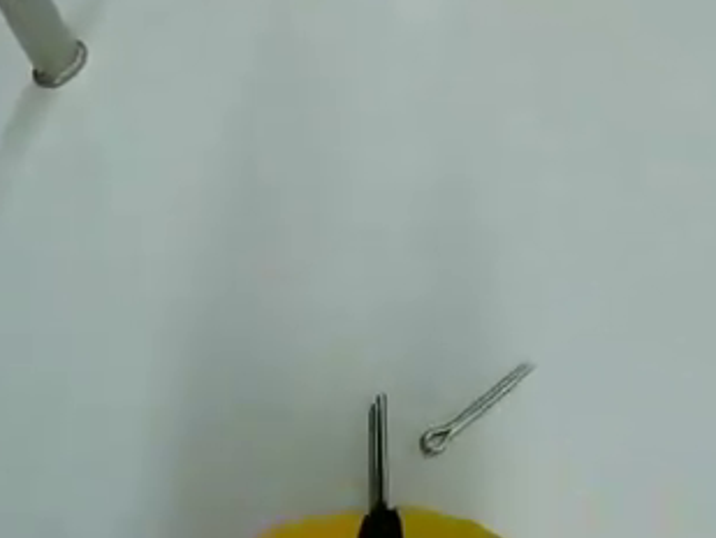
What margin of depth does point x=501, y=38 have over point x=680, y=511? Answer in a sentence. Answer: The distance from the camera to point x=501, y=38 exceeds that to point x=680, y=511 by 6.1 centimetres.
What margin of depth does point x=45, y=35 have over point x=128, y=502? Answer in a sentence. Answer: The distance from the camera to point x=45, y=35 exceeds that to point x=128, y=502 by 2.5 centimetres.
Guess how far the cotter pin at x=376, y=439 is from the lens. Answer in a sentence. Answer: The distance from the camera to the cotter pin at x=376, y=439 is 12.5 centimetres.
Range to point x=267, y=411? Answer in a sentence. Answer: The range from the camera to point x=267, y=411 is 12.6 centimetres.
